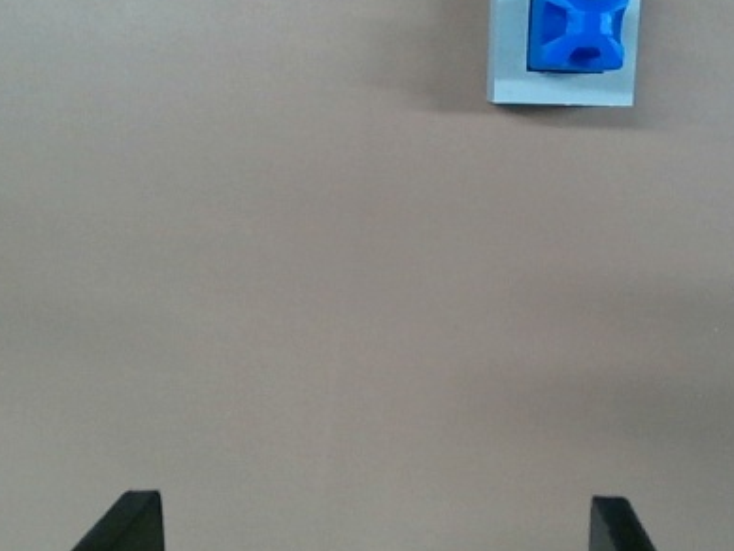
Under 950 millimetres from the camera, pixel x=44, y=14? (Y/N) Y.
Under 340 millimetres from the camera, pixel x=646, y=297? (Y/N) N.
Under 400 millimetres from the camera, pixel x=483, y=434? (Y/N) N.
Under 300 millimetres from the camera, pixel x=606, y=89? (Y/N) N.
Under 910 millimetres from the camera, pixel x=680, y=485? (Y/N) Y.
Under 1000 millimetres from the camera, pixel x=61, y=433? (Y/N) Y.
